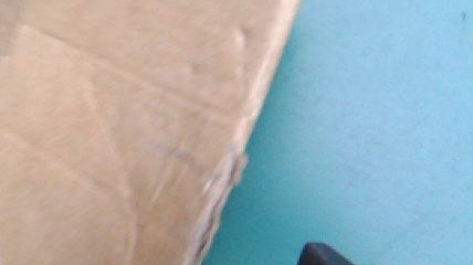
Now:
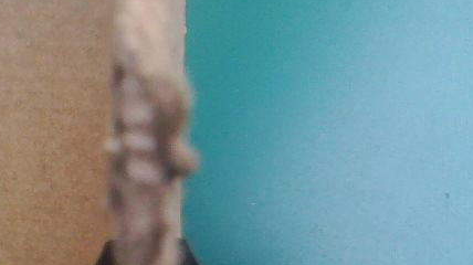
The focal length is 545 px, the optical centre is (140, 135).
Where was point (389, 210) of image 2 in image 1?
[383, 38]
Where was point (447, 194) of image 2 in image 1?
[467, 9]
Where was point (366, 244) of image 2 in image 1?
[348, 89]
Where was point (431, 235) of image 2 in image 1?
[440, 70]
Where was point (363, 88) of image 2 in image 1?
out of view
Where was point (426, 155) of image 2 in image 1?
out of view
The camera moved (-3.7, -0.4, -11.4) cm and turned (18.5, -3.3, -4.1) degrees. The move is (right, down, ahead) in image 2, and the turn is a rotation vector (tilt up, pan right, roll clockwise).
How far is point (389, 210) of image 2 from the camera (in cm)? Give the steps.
In image 1: (383, 38)
Lens distortion: small
Without the rotation = (383, 38) rotated by (-18.5, 3.3, 4.1) degrees = (422, 235)
Shift in x = 422 − 389 = 33 px
Pixels from centre = 422 − 140 = 282 px
Depth = (focal length × move right − pixels from centre × move ahead) / shift = (545 × (-3.7) − 282 × (-11.4)) / 33 = (-2016.5 − (-3214.8)) / 33 = 1198.3 / 33 = 36.3 cm
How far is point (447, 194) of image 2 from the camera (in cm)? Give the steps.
In image 1: (467, 9)
Lens distortion: small
Without the rotation = (467, 9) rotated by (-18.5, 3.3, 4.1) degrees = (508, 211)
Shift in x = 508 − 447 = 61 px
Pixels from centre = 508 − 140 = 368 px
Depth = (focal length × move right − pixels from centre × move ahead) / shift = (545 × (-3.7) − 368 × (-11.4)) / 61 = (-2016.5 − (-4195.2)) / 61 = 2178.7 / 61 = 35.7 cm
